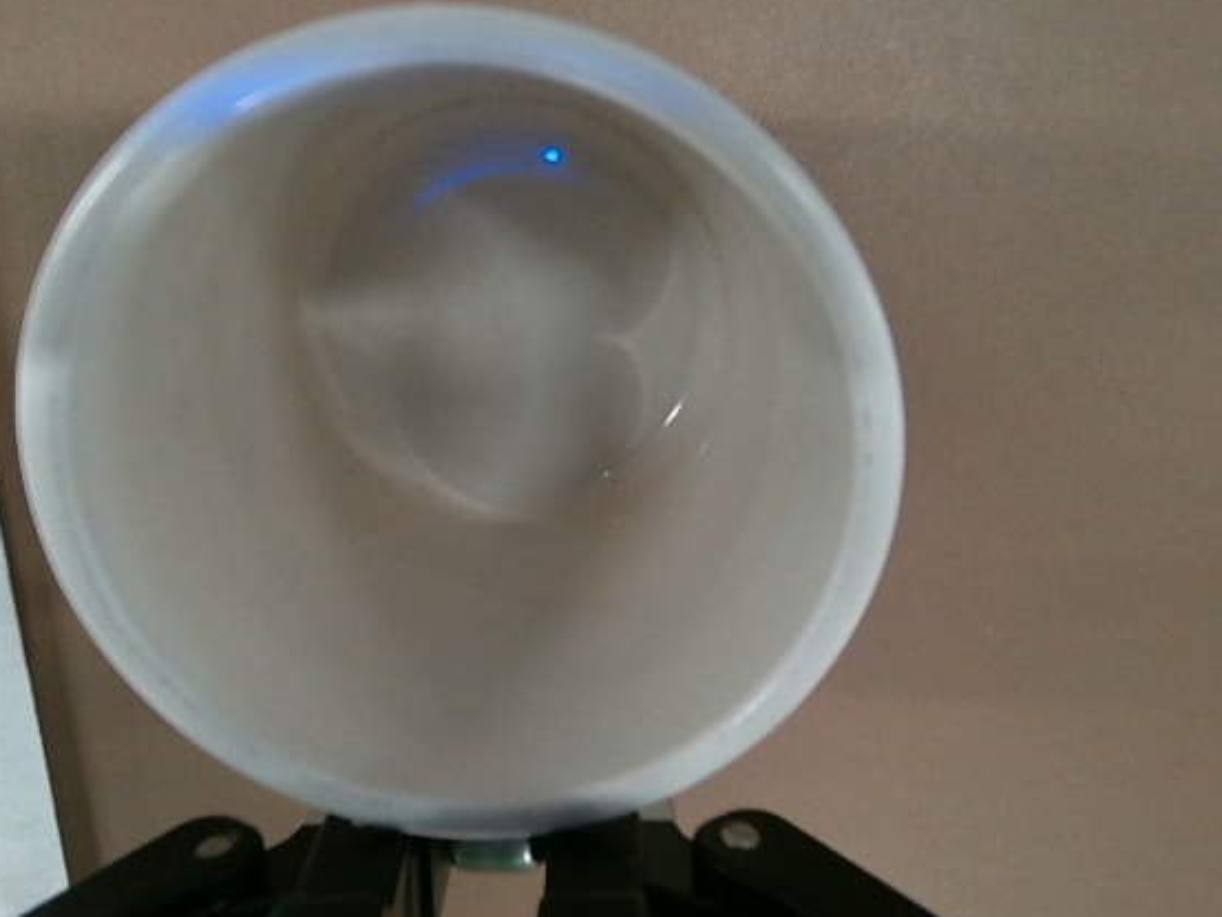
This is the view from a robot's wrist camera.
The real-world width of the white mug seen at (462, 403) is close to 10.5 cm.
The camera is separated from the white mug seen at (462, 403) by 17.8 cm.
